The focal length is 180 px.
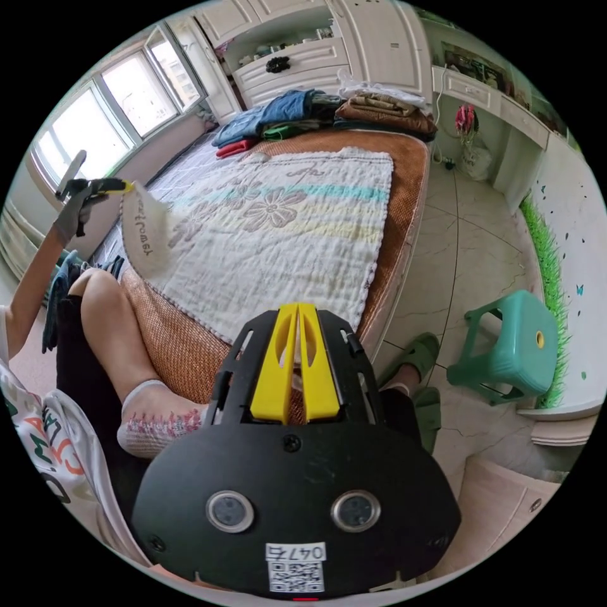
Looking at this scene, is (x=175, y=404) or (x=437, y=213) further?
(x=437, y=213)

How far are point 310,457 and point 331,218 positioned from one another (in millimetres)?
295

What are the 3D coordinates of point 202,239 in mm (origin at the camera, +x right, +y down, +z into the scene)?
(-228, -152, 337)

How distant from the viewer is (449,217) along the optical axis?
2.639ft

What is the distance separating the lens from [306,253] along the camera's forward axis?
242 mm

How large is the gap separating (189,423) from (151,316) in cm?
29.0

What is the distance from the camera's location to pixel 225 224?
0.334 m

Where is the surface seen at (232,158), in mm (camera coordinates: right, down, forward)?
(-332, -676, 592)

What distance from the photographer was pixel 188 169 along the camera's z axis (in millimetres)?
773

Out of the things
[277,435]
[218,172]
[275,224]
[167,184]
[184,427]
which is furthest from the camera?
[167,184]

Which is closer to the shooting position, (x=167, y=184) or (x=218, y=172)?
(x=218, y=172)

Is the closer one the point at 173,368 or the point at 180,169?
the point at 173,368

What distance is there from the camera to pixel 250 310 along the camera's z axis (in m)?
0.222

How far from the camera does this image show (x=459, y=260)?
27.61 inches

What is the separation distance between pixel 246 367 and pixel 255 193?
1.427 ft

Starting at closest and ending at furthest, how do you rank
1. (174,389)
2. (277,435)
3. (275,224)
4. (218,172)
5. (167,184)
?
(277,435)
(174,389)
(275,224)
(218,172)
(167,184)

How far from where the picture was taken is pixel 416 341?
0.587 m

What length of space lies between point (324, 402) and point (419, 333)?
75.1cm

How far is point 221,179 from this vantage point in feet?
1.636

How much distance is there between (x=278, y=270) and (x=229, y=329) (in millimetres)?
102

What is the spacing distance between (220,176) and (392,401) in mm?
899

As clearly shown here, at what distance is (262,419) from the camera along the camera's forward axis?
0.057 meters

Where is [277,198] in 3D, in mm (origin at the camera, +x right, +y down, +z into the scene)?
(-59, -229, 327)
